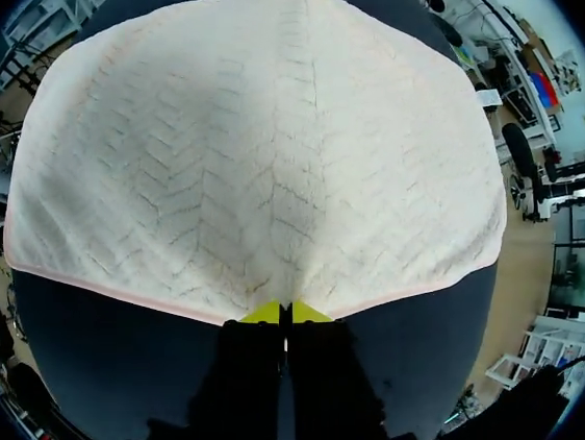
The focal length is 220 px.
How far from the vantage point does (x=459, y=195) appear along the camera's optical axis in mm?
188

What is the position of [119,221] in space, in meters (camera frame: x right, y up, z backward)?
(-0.136, 0.000, -0.133)

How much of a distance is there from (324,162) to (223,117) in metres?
0.09

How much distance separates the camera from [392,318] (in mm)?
171

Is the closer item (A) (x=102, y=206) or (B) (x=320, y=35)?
(A) (x=102, y=206)

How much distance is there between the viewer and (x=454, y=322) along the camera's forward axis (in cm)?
18.7

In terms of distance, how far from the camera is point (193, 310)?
13.3 centimetres

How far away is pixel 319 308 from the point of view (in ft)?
0.51

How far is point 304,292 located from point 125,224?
14.6cm

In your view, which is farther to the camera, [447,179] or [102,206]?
[447,179]

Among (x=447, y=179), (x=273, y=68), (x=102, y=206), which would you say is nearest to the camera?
(x=102, y=206)

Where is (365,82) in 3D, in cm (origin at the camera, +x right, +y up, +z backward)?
(7.2, 13.4, -17.6)

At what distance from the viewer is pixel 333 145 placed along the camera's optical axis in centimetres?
16.5

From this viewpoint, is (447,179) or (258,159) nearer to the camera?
(258,159)

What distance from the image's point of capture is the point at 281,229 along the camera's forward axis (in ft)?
0.51

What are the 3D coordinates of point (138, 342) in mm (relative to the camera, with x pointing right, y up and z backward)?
(-131, -104, -131)

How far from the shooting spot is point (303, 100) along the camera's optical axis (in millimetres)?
164

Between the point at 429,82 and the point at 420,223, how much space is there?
0.19 metres

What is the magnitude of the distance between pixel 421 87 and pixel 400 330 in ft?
0.88

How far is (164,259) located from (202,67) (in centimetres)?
16.8

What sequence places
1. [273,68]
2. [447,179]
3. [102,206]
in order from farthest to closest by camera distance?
[447,179], [273,68], [102,206]

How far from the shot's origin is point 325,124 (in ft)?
0.54

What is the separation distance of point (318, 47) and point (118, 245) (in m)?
0.26
